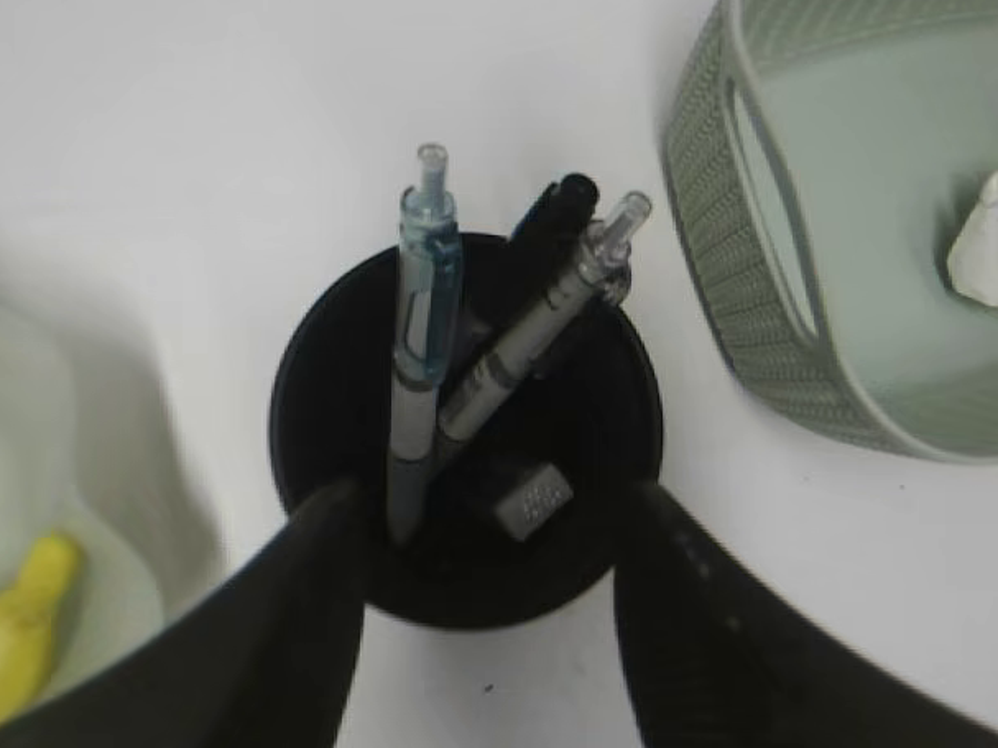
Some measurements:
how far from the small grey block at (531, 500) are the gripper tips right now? approx. 2.5 in
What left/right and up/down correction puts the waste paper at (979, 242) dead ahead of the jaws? 6.7 in to the right; 0.0 in up
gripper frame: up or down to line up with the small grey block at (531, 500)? down
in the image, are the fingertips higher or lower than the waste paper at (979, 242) lower
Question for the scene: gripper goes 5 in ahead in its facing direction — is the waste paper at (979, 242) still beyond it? yes
